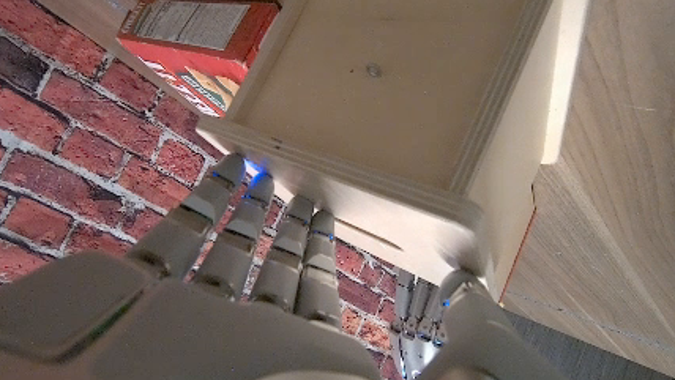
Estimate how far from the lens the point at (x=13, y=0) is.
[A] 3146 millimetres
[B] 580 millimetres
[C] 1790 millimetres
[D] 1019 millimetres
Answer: [B] 580 millimetres
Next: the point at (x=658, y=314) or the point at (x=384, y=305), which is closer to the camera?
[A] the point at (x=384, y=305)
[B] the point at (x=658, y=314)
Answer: [B] the point at (x=658, y=314)
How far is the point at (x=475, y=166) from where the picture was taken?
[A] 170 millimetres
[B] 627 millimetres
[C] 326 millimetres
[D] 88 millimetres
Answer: [D] 88 millimetres
